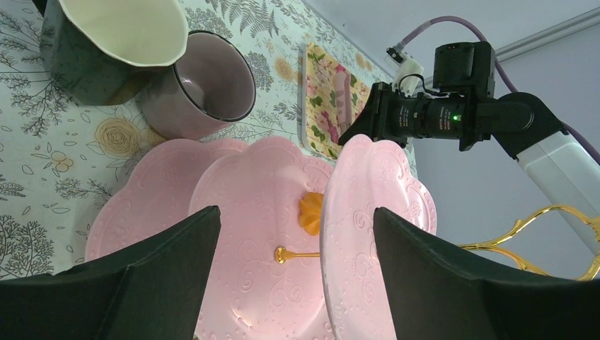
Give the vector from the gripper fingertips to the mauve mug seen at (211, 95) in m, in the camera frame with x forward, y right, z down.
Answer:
(0.197, -0.101, -0.107)
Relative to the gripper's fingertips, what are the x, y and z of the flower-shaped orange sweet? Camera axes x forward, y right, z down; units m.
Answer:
(0.142, 0.012, 0.009)
